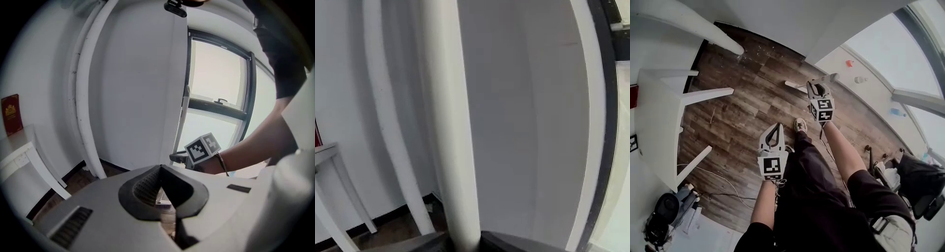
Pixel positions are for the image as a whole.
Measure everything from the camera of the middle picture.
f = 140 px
> If I'm looking through this camera, how far away is pixel <577, 168>? In cm, please.
Depth: 19.5 centimeters.
> Do you think pixel <534, 215> or pixel <343, 106> is closer to the camera?
Pixel <534, 215> sits closer.
> Looking at this photo, what's the depth of pixel <512, 212>? In cm, please.
Roughly 35.5 centimeters.
> Which one is deeper in the image, pixel <498, 97> or pixel <481, 117>?
Looks like pixel <481, 117>.
> Give the 3D distance separating pixel <577, 168> and pixel <343, 106>. In cm, please.
It's about 127.2 centimeters.
> How far apart are pixel <397, 216> and pixel <512, 212> in real space, point to point? In cm, please.
Roughly 105.7 centimeters in a straight line.
> Let me check the distance from pixel <498, 97> to pixel <481, 117>. In cm, please.
My estimate is 8.7 centimeters.
